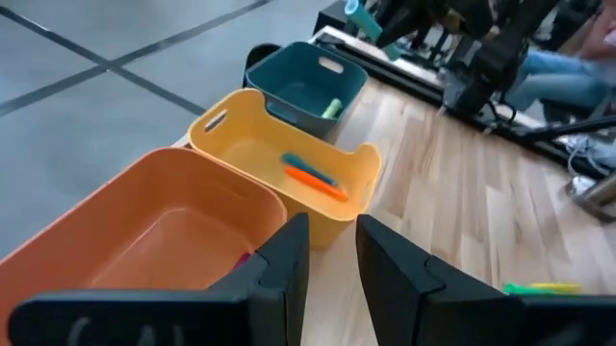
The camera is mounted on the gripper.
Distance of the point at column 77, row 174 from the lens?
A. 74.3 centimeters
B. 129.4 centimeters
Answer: B
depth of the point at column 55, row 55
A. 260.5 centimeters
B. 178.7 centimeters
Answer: B
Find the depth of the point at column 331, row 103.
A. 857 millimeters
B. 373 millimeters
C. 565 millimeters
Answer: C
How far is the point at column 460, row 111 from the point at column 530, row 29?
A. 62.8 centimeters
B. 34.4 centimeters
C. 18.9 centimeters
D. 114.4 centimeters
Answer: C
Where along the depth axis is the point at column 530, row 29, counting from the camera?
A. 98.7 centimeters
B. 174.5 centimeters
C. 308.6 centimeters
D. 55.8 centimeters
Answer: D
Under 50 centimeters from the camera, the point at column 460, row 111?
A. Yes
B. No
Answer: B
